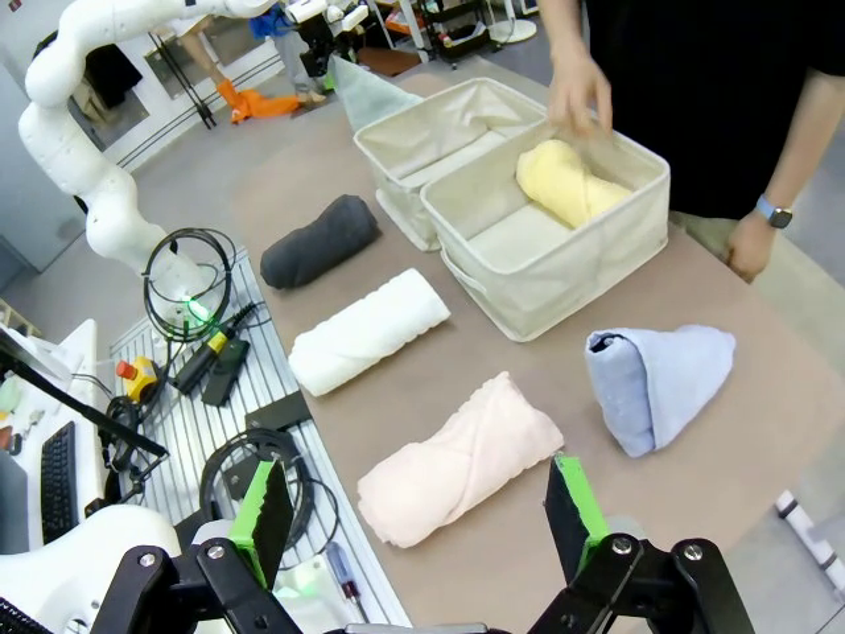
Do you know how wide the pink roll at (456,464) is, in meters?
0.087 m

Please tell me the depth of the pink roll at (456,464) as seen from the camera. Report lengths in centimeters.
46.9 cm

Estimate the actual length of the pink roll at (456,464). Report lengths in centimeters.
21.2 cm

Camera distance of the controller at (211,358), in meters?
0.957 m

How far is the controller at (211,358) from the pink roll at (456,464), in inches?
27.3 in

